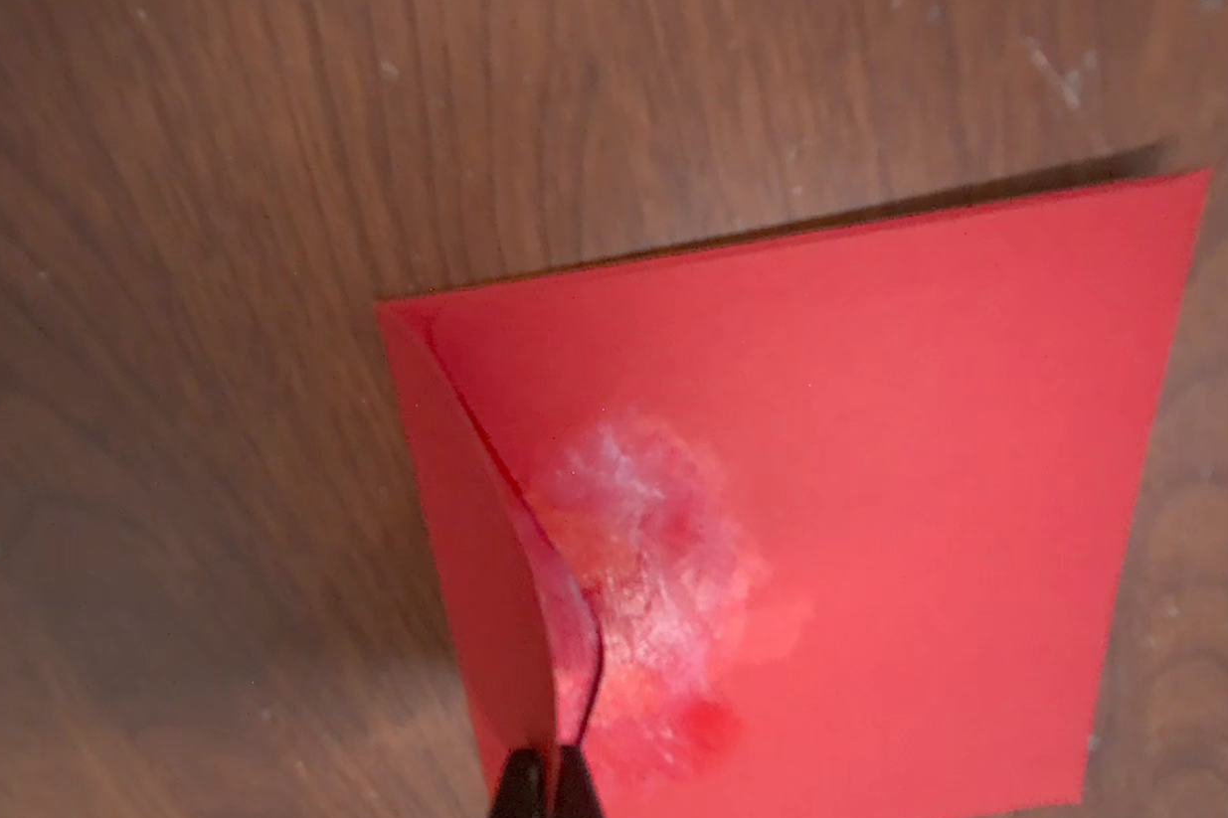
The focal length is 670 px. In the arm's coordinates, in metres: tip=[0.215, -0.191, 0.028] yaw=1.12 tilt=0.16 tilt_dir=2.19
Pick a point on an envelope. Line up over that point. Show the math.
Envelope: at (901, 498)
Spot straight below the gripper: (540, 664)
Error right in the image ~ 0.056 m
Error up in the image ~ 0.029 m
Image right, in the arm's axes = (cos(yaw), sin(yaw)) = (cos(1.12), sin(1.12)) = (0.436, 0.900)
Image up, in the arm's axes = (-sin(yaw), cos(yaw)) = (-0.900, 0.436)
Move = error right * image right + error up * image up = 0.056 * (0.436, 0.900) + 0.029 * (-0.900, 0.436) = (-0.002, 0.063) m
New position = tip + move = (0.215, -0.191) + (-0.002, 0.063) = (0.213, -0.128) m
Length of the move = sqrt((-0.002)**2 + 0.063**2) = 0.063 m
Lined up before the move (within 0.02 m)? 0.063 >= 0.02, so no
